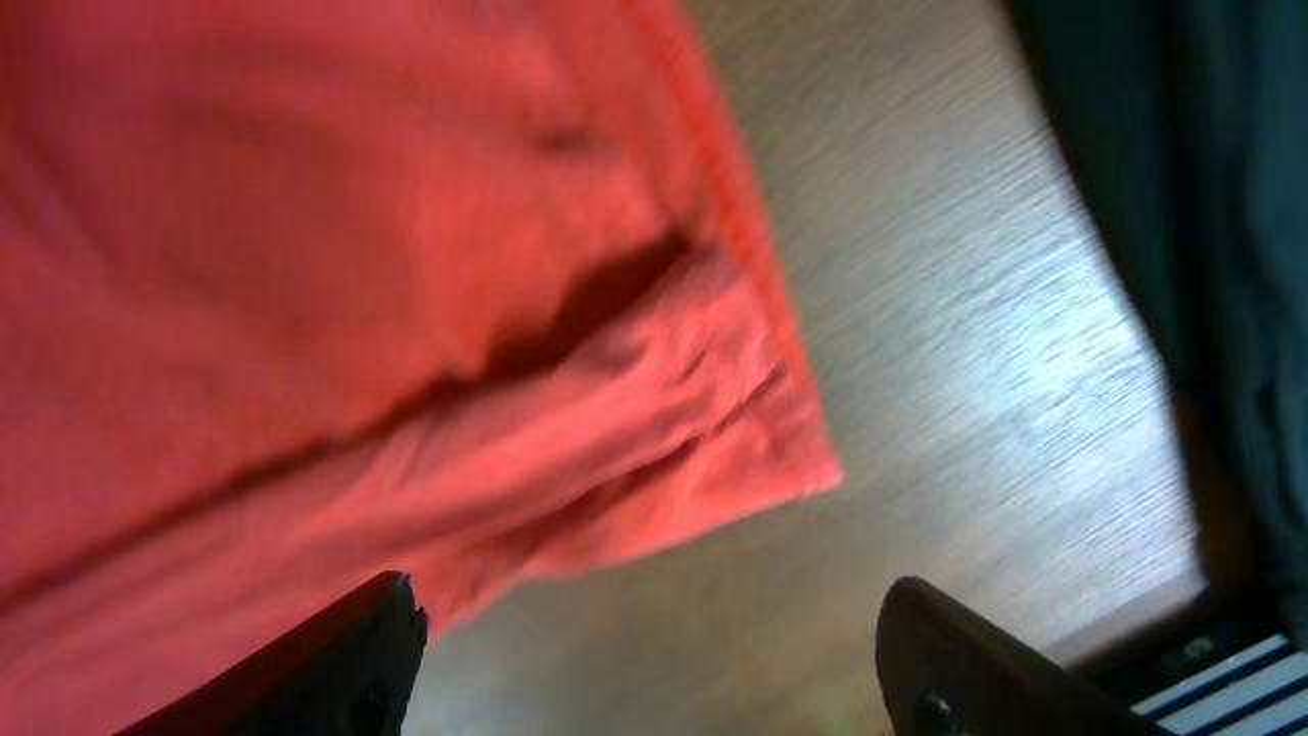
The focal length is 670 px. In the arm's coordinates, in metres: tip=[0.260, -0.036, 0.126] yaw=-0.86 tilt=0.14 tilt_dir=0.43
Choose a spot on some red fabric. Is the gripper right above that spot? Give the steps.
Red fabric: at (401, 338)
Going straight down, the gripper lands at: (634, 357)
Offset right in the picture ≈ -0.078 m
Offset up in the picture ≈ 0.005 m
Picture right, in the arm's axes = (cos(yaw), sin(yaw)) = (cos(-0.86), sin(-0.86)) = (0.652, -0.758)
Picture up, in the arm's axes = (-sin(yaw), cos(yaw)) = (0.758, 0.652)
Move = offset right · picture right + offset up · picture up = -0.078 · (0.652, -0.758) + 0.005 · (0.758, 0.652) = (-0.047, 0.062) m
New position = tip + move = (0.260, -0.036) + (-0.047, 0.062) = (0.213, 0.026) m
Length of the move = √((-0.047)² + 0.062²) = 0.078 m
Lined up (within 0.02 m)? 0.078 ≥ 0.02, so no
